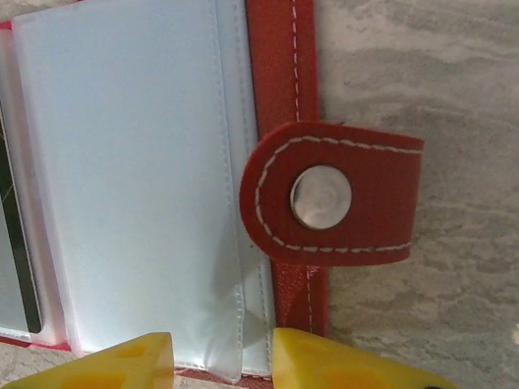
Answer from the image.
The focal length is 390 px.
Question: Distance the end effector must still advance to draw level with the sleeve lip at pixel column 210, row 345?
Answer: 0.9 centimeters in the pointing direction.

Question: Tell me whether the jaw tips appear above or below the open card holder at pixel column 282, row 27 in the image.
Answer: In the image, the jaw tips are below the open card holder at pixel column 282, row 27.

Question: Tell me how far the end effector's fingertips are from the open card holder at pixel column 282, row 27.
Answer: It measures 7.5 centimeters.

